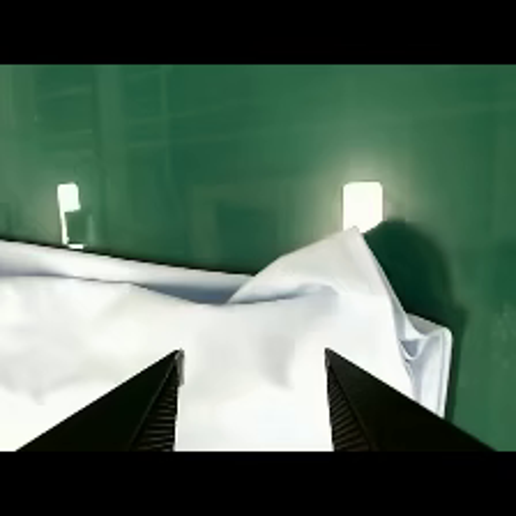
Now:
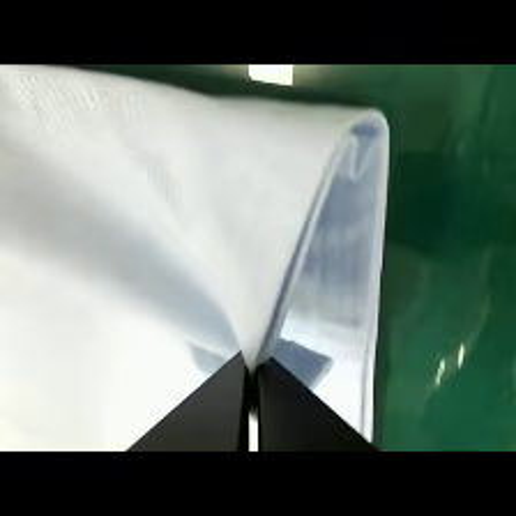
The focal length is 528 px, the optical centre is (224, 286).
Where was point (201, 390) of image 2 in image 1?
on the gripper
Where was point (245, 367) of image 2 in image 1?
on the gripper
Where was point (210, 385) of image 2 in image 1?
on the gripper
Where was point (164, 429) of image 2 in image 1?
on the gripper
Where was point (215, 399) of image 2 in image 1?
on the gripper
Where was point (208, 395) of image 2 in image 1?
on the gripper
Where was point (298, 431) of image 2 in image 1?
on the gripper
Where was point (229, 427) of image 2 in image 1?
on the gripper
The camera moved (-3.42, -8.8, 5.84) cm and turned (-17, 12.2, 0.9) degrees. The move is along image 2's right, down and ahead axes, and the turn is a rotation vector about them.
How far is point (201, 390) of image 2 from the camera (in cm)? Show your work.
Match in image 1: it moves with the camera, so can't triangulate
Depth by eye ≈ 13.3 cm
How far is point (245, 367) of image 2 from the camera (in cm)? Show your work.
Match in image 1: it moves with the camera, so can't triangulate
Depth by eye ≈ 15.0 cm
